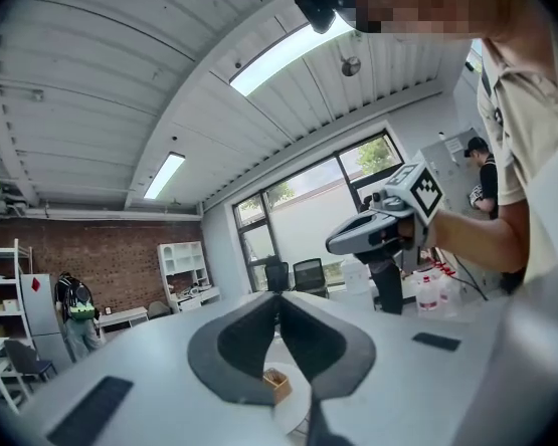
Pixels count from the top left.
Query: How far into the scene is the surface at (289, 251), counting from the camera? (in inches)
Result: Somewhere near 120.9 in.
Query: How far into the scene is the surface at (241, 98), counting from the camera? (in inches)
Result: Somewhere near 54.6 in.
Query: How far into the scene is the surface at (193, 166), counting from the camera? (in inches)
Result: Somewhere near 89.8 in.
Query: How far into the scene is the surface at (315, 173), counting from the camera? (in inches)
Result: Somewhere near 110.0 in.
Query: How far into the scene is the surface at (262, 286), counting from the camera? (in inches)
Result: Somewhere near 134.6 in.
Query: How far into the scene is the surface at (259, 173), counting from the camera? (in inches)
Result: Somewhere near 113.1 in.
